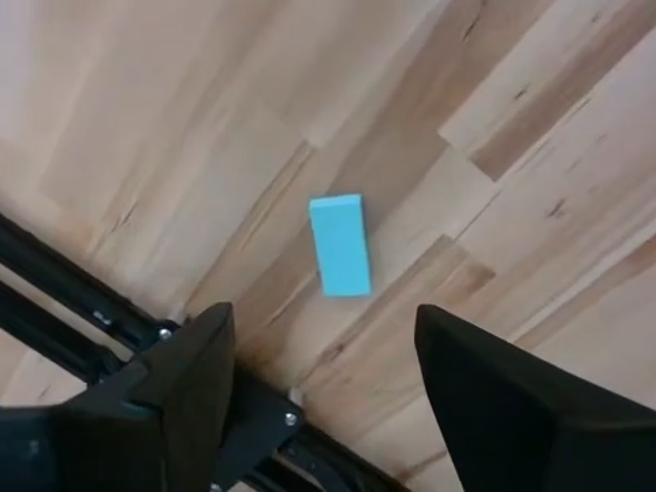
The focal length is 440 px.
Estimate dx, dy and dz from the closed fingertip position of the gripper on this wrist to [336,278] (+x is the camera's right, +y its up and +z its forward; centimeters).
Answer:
(0.3, 0.0, 16.5)

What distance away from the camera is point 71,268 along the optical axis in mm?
299

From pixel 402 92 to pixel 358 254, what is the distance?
3.69 inches

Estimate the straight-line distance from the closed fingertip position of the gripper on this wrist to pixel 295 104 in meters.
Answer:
0.170

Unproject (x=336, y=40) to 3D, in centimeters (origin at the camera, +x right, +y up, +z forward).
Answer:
(0.4, 10.7, 23.1)

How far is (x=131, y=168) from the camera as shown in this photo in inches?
10.62

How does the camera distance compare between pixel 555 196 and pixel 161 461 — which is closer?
pixel 161 461

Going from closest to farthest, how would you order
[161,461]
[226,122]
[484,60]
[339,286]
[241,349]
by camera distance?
[161,461] → [484,60] → [226,122] → [339,286] → [241,349]

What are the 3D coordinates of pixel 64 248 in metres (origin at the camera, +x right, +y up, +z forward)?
(-0.186, -0.001, 0.298)

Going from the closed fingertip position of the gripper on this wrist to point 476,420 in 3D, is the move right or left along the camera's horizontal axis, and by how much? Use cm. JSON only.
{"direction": "right", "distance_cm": 2.4}

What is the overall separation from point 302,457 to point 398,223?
0.190 meters

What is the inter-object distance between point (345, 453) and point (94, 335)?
0.214m

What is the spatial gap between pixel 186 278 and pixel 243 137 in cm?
10.8

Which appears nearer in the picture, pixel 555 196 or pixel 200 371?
pixel 200 371

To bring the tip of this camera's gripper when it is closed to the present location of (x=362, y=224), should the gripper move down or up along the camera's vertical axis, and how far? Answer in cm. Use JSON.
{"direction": "up", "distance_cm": 3.2}

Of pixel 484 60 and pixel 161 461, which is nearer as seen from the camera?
pixel 161 461

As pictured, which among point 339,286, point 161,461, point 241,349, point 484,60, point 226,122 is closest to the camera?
point 161,461

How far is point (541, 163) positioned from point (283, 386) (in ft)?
0.749

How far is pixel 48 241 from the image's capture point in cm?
29.8

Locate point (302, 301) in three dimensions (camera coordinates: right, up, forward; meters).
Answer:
(-0.018, -0.037, 0.299)

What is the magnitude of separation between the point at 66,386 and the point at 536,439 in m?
0.387

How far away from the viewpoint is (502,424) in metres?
0.072

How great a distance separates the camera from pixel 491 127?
24.3 centimetres

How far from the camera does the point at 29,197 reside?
28.4 centimetres

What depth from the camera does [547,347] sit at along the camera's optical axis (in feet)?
0.976

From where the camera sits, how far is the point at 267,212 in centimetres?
27.5

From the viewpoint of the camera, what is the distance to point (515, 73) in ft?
0.759
